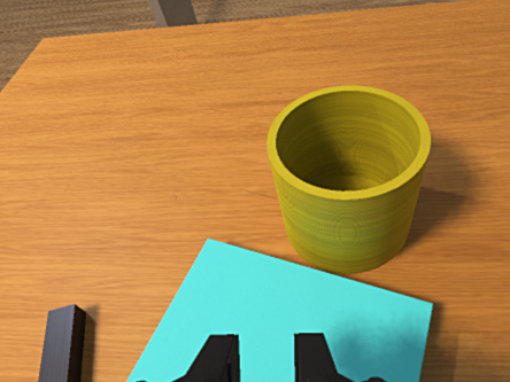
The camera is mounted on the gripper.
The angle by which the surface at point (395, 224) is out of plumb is 1°.
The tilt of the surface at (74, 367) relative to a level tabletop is 89°.
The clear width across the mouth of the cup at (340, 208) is 75 millimetres.
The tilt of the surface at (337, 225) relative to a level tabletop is 90°.
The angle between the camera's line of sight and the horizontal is 50°.
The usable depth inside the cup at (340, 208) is 75 millimetres.
